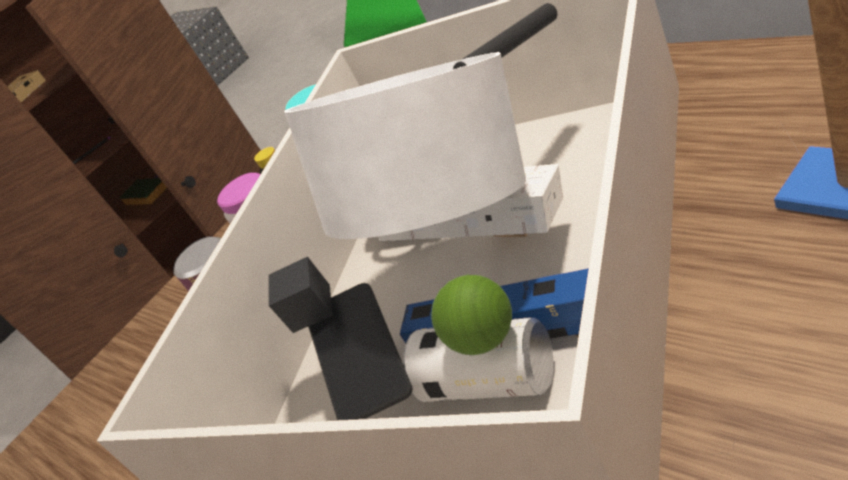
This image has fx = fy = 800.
**Find the depth of the block at pixel (299, 295). Give it in centimetres. No need to be exact.**
75

**What's the depth to the phone at pixel (359, 356) (centimetres)? No need to be exact.**
73

**Which of the surface at (115, 160) and the ball at pixel (471, 315) is the camera farther from?**
surface at (115, 160)

**I want to know how far the phone at pixel (359, 356) is from the block at pixel (299, 295). Give it in centimetres. No need to be exact.**
8

**What's farther from the viewpoint: the surface at (291, 367) or the pot at pixel (415, 142)?**
surface at (291, 367)

**What is the Euclidean distance between the ball at pixel (471, 315) and the pot at pixel (415, 142) (centimetres)? No need to be exact.**
14

**Depth-wise, which is further back, the surface at (47, 277) or the surface at (789, 202)?**
surface at (47, 277)

